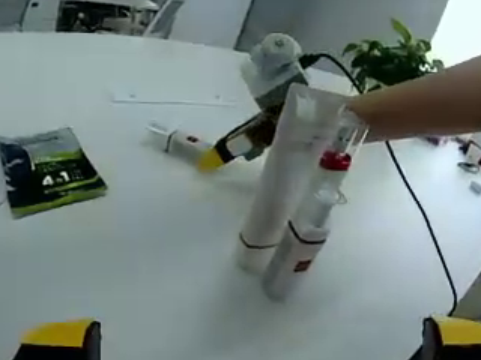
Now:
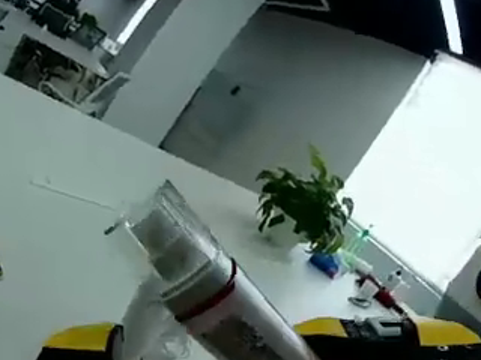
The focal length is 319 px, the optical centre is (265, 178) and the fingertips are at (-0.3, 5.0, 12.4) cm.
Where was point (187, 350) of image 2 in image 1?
[341, 195]
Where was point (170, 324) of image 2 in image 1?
[316, 172]
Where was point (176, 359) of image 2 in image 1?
[332, 208]
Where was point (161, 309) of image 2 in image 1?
[303, 154]
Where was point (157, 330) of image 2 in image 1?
[301, 184]
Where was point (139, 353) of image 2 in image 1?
[283, 218]
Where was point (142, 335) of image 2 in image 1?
[285, 193]
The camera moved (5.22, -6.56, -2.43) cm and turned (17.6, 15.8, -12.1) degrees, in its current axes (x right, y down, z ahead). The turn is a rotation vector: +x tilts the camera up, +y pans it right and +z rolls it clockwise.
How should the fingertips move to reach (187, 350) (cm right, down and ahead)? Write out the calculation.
In image 1: (341, 195)
Lens distortion: too large to triangulate
Estimated depth ≈ 25.8 cm
Right of the camera ≈ -7.2 cm
Down from the camera ≈ 15.9 cm
Offset = (right, down, depth) − fingertips = (-7.2, 15.9, 25.8) − (-0.3, 5.0, 12.4) = (-6.9, 10.9, 13.4) cm
Between the fingers? no
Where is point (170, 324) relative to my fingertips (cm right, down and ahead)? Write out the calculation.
In image 1: (316, 172)
Lens distortion: too large to triangulate
Estimated depth ≈ 28.0 cm
Right of the camera ≈ -9.3 cm
Down from the camera ≈ 14.4 cm
Offset = (right, down, depth) − fingertips = (-9.3, 14.4, 28.0) − (-0.3, 5.0, 12.4) = (-9.0, 9.4, 15.6) cm
Between the fingers? no
